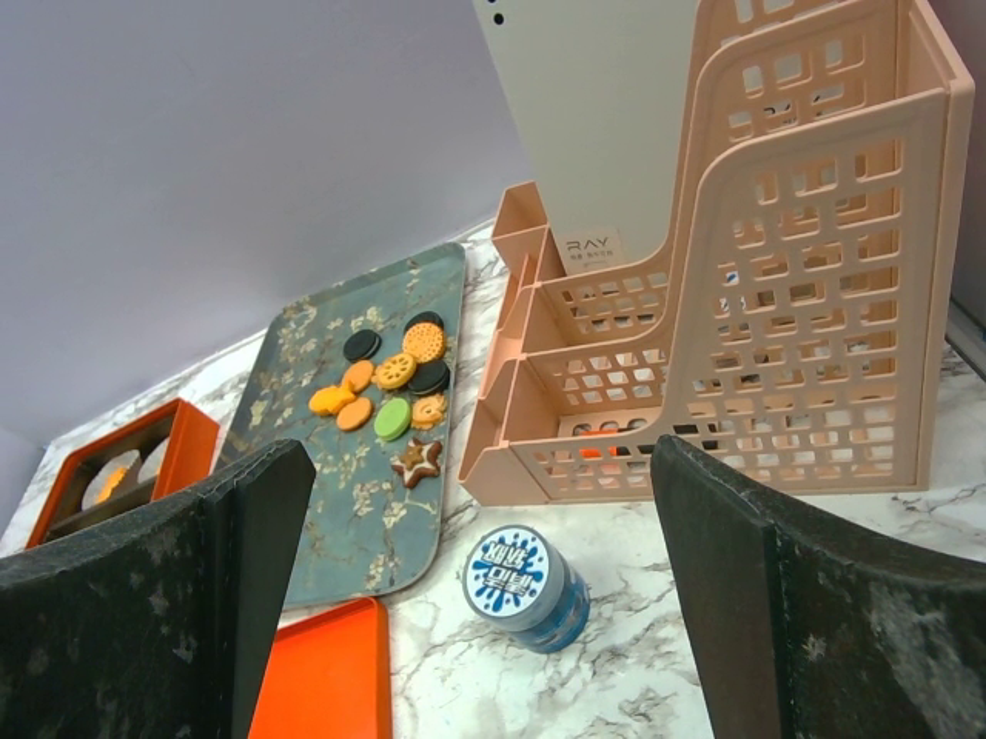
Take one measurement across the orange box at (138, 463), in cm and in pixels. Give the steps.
Actual size: about 22.9 cm
Edge pixels: (40, 513), (217, 424)
Apparent size = sqrt((217 - 40)^2 + (513 - 424)^2) = 198 px
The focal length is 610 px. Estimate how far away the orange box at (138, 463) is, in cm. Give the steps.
Depth = focal length * actual size / apparent size = 610 * 22.9 / 198 = 70.6 cm
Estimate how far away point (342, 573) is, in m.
0.526
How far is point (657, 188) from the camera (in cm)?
47.0
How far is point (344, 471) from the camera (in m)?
0.602
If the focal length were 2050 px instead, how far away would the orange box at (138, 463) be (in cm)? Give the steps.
Depth = focal length * actual size / apparent size = 2050 * 22.9 / 198 = 237.1 cm
